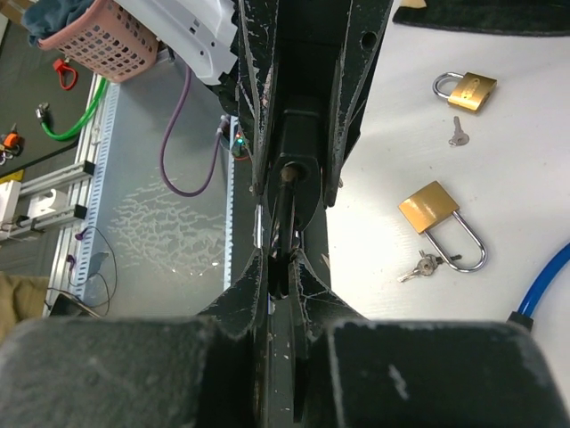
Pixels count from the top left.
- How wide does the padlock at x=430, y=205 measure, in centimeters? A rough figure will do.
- 5 cm wide.
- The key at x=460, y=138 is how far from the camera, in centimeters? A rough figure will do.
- Its depth is about 45 cm.
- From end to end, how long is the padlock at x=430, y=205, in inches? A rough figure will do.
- 4 in end to end.
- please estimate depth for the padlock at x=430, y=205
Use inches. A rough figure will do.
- Estimated at 17 in.
